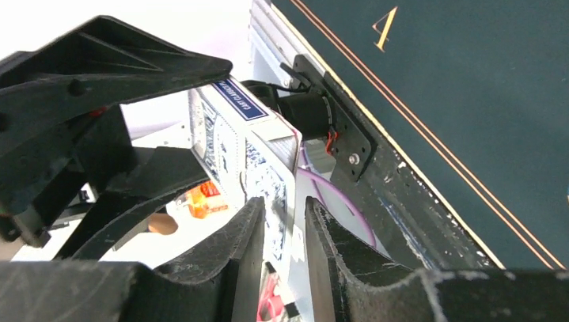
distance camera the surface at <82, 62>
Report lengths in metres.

0.180 m

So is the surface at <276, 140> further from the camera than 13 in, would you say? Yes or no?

no

